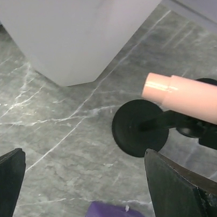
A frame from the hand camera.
1. Which way should I jog the tool to line it up with the bin at <72, 37>, left or right? Format: JSON
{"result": "left"}
2. What's the along-axis gap between the gripper tips and the bin at <72, 37>? In cm, please. Format: JSON
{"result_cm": 10.1}
